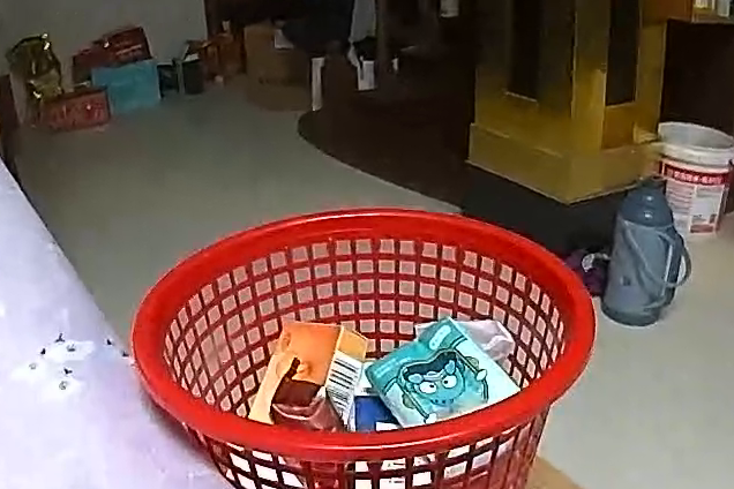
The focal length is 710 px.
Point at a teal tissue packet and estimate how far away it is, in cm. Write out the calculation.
Location: (434, 377)
Opposite edges: (389, 411), (483, 351)
Size in the image = sqrt((483 - 389)^2 + (411 - 351)^2) = 112 px
Real size: about 5.4 cm
Depth = focal length * real size / size in the image = 710 * 5.4 / 112 = 34.2 cm
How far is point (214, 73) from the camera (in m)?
4.45
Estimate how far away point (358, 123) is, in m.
3.08
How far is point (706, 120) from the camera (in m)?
2.23
